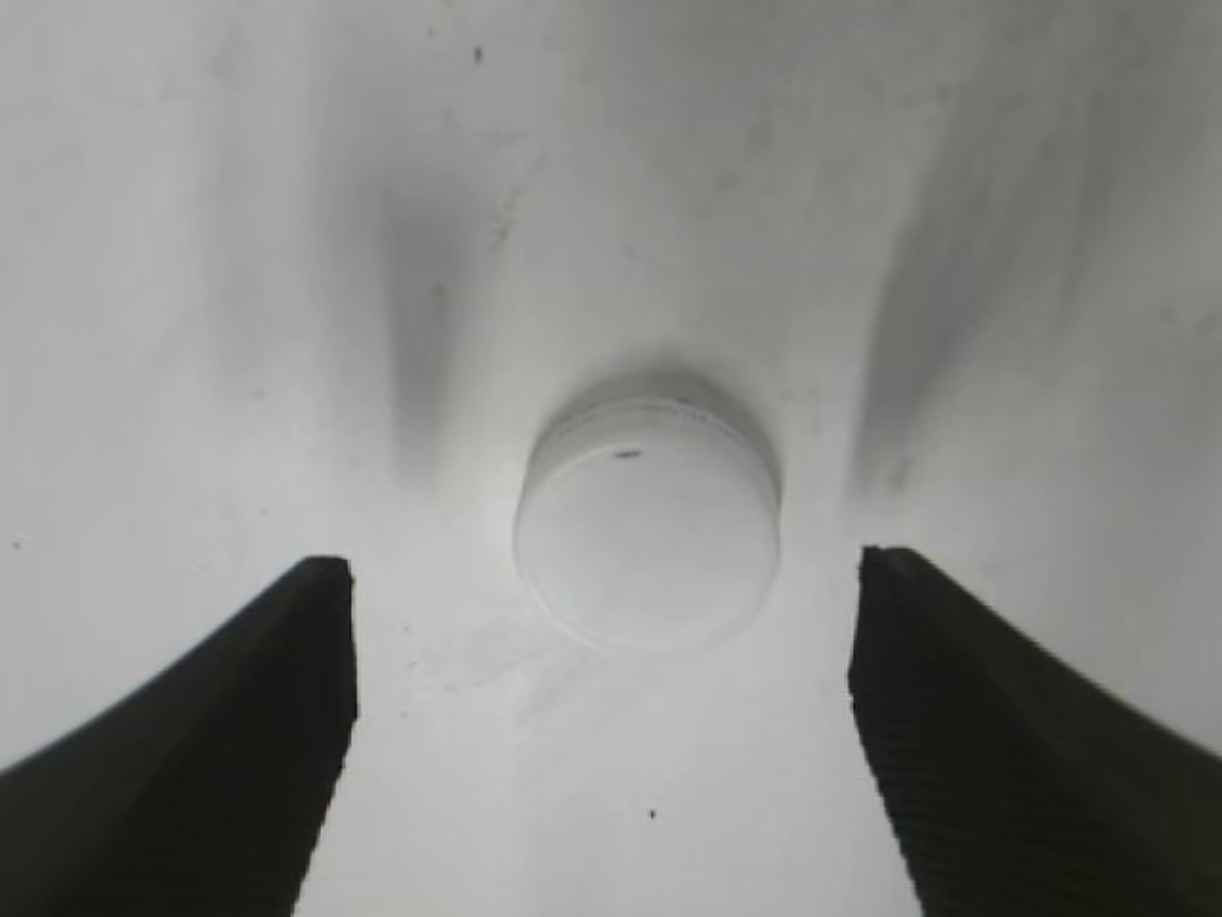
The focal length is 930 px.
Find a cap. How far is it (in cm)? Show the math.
Position in the image: (648, 518)
Edges: (646, 373), (646, 648)
Size in the image = 648 - 373 = 275 px
Physical size ≈ 4.3 cm
Depth = focal length × physical size / size in the image = 930 × 4.3 / 275 = 14.5 cm
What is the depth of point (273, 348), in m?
0.136
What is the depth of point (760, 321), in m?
0.128
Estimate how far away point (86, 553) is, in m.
0.155
